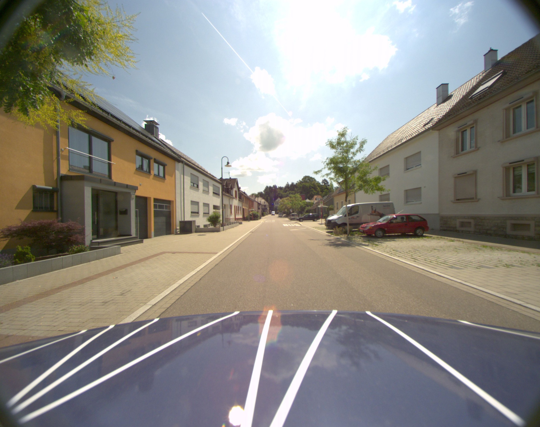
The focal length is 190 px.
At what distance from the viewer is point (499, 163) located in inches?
384

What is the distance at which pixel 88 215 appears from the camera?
25.9ft

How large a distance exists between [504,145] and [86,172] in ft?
68.1

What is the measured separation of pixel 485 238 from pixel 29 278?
60.8 ft

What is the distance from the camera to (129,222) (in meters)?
10.1

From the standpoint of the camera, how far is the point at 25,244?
21.9ft

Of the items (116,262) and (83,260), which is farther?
(116,262)

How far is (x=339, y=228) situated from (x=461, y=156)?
8.64 m

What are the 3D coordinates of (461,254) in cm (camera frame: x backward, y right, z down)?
(-728, 730, 150)

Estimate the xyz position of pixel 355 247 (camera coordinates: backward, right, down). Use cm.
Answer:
(-935, 418, 158)

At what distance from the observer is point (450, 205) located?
41.0ft

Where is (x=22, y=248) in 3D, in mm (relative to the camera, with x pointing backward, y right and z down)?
(-6600, -8663, 1122)

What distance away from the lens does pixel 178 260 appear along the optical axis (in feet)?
23.1

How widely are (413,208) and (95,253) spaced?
20.4 m

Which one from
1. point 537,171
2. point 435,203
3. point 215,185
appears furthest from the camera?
point 215,185

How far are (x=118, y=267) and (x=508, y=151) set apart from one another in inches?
693

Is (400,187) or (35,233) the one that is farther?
(400,187)

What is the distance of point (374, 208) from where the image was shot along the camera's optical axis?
14723 millimetres

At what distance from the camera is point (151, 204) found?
13.4m

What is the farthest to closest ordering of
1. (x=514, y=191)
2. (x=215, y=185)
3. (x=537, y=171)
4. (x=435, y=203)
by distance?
(x=215, y=185)
(x=435, y=203)
(x=514, y=191)
(x=537, y=171)

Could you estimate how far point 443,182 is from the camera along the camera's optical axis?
1298cm

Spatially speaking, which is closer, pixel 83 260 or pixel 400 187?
pixel 83 260

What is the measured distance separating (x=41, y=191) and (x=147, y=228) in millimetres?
6493
